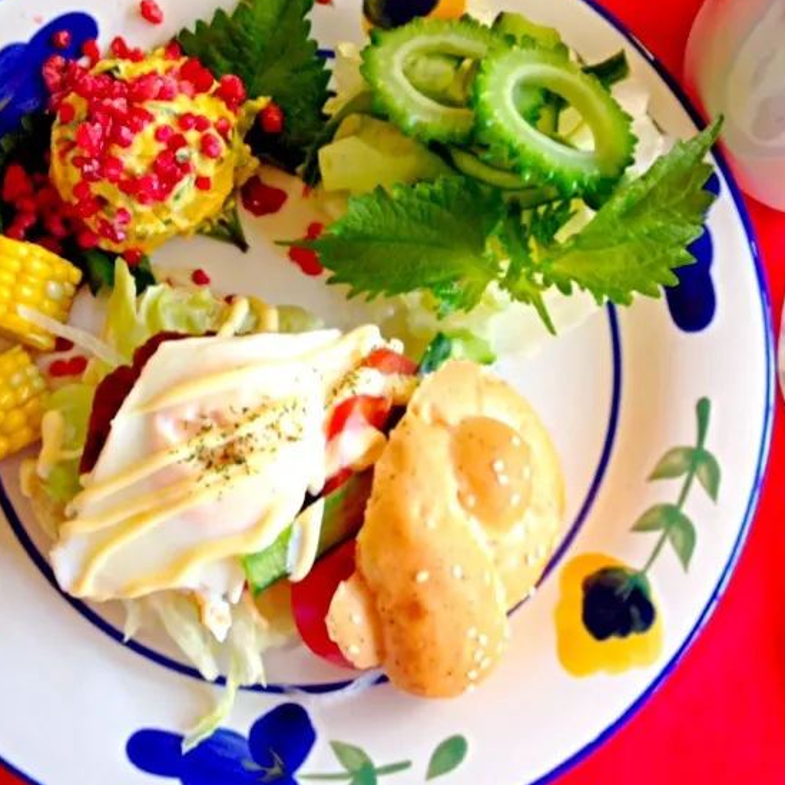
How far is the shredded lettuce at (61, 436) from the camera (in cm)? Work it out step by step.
Edges: (81, 380), (61, 508)
Physical span ≈ 3.3 cm
Span in the image = √((81 - 61)² + (508 - 380)²) = 130 px
Focal length ≈ 1340 px
Distance from the camera = focal length × physical span / span in the image = 1340 × 3.3 / 130 = 34.0 cm
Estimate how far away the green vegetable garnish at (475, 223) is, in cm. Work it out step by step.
Edges: (322, 266), (711, 199)
Physical span ≈ 10.0 cm
Span in the image = √((711 - 322)² + (266 - 199)²) = 395 px
Distance from the camera = focal length × physical span / span in the image = 1340 × 10.0 / 395 = 33.9 cm
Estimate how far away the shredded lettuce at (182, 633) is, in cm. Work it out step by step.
Edges: (161, 592), (216, 679)
Physical span ≈ 2.7 cm
Span in the image = √((216 - 161)² + (679 - 592)²) = 103 px
Distance from the camera = focal length × physical span / span in the image = 1340 × 2.7 / 103 = 35.1 cm
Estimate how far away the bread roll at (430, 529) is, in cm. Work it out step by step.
Edges: (506, 381), (362, 669)
Physical span ≈ 7.9 cm
Span in the image = √((506 - 362)² + (669 - 381)²) = 322 px
Distance from the camera = focal length × physical span / span in the image = 1340 × 7.9 / 322 = 32.9 cm
